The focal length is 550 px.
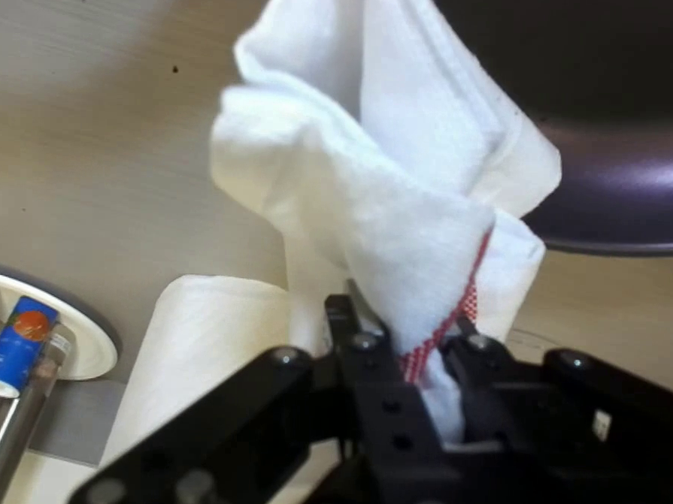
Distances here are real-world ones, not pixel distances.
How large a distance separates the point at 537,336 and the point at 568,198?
0.202 metres

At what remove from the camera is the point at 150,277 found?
1.459 ft

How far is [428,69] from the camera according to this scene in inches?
5.37

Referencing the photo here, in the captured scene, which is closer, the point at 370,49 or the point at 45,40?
the point at 370,49

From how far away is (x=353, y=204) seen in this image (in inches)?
5.30

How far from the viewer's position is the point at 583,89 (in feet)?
0.893

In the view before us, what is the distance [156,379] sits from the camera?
0.377 metres

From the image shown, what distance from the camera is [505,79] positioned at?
10.73 inches

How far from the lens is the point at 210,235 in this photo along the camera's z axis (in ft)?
1.301

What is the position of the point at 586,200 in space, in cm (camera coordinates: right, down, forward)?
(12.1, -2.5, 28.1)

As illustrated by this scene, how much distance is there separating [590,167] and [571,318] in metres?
0.181

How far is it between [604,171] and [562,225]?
0.037m

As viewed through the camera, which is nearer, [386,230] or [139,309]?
[386,230]

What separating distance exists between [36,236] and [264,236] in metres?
0.188

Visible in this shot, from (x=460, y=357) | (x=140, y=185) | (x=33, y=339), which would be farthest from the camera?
(x=33, y=339)

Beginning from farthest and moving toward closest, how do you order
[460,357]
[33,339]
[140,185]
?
[33,339], [140,185], [460,357]

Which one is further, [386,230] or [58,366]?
[58,366]

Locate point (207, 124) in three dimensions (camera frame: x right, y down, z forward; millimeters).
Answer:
(-75, -74, 316)

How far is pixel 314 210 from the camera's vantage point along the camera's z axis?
0.146 meters

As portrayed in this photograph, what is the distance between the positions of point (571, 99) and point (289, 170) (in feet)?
0.624

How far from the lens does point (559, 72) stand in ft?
0.875

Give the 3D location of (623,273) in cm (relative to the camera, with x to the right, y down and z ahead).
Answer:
(19.1, 1.5, 38.9)

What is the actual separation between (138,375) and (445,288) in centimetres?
31.9
